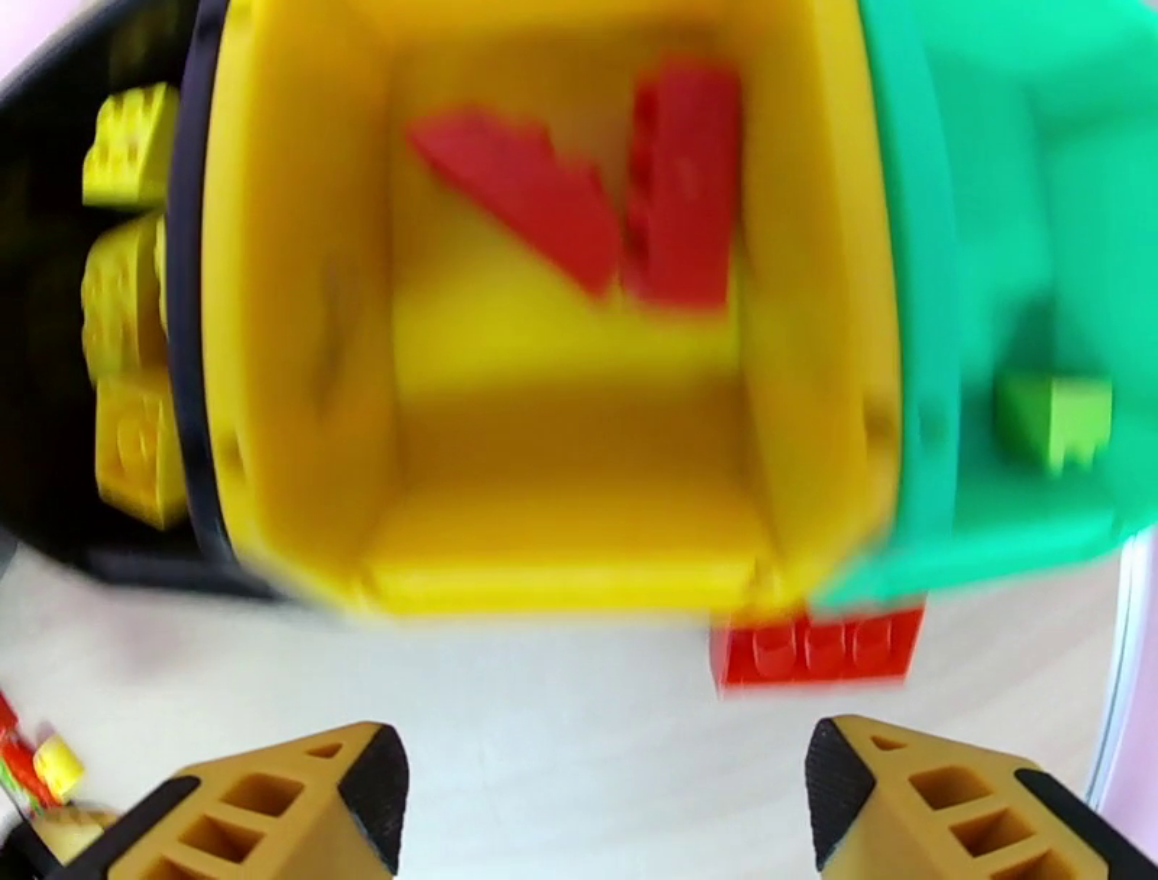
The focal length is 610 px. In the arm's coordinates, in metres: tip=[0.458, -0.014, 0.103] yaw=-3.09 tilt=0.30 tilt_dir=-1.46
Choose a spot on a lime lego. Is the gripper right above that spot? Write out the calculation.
Lime lego: pixel (1058, 420)
Where the gripper would land: (610, 627)
Error right in the picture: about 0.132 m
Error up in the picture: about 0.049 m
Picture right, in the arm's axes = (cos(yaw), sin(yaw)) = (cos(-3.09), sin(-3.09)) = (-0.999, -0.052)
Picture up, in the arm's axes = (-sin(yaw), cos(yaw)) = (0.052, -0.999)
Move = error right * picture right + error up * picture up = 0.132 * (-0.999, -0.052) + 0.049 * (0.052, -0.999) = (-0.129, -0.056) m
New position = tip + move = (0.458, -0.014) + (-0.129, -0.056) = (0.329, -0.070) m
Length of the move = sqrt((-0.129)^2 + (-0.056)^2) = 0.141 m
Lined up (within 0.02 m)? 0.141 >= 0.02, so no
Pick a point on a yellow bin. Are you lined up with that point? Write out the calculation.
Yellow bin: pixel (565, 491)
Where the gripper would land: (610, 627)
Error right in the picture: about -0.012 m
Error up in the picture: about 0.027 m
Picture right, in the arm's axes = (cos(yaw), sin(yaw)) = (cos(-3.09), sin(-3.09)) = (-0.999, -0.052)
Picture up, in the arm's axes = (-sin(yaw), cos(yaw)) = (0.052, -0.999)
Move = error right * picture right + error up * picture up = -0.012 * (-0.999, -0.052) + 0.027 * (0.052, -0.999) = (0.013, -0.026) m
New position = tip + move = (0.458, -0.014) + (0.013, -0.026) = (0.471, -0.040) m
Length of the move = sqrt(0.013^2 + (-0.026)^2) = 0.029 m
Lined up (within 0.02 m)? 0.029 >= 0.02, so no
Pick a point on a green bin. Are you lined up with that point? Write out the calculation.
Green bin: pixel (1015, 219)
Where the gripper would land: (610, 627)
Error right in the picture: about 0.137 m
Error up in the picture: about 0.114 m
Picture right, in the arm's axes = (cos(yaw), sin(yaw)) = (cos(-3.09), sin(-3.09)) = (-0.999, -0.052)
Picture up, in the arm's axes = (-sin(yaw), cos(yaw)) = (0.052, -0.999)
Move = error right * picture right + error up * picture up = 0.137 * (-0.999, -0.052) + 0.114 * (0.052, -0.999) = (-0.131, -0.121) m
New position = tip + move = (0.458, -0.014) + (-0.131, -0.121) = (0.327, -0.135) m
Length of the move = sqrt((-0.131)^2 + (-0.121)^2) = 0.178 m
Lined up (within 0.02 m)? 0.178 >= 0.02, so no
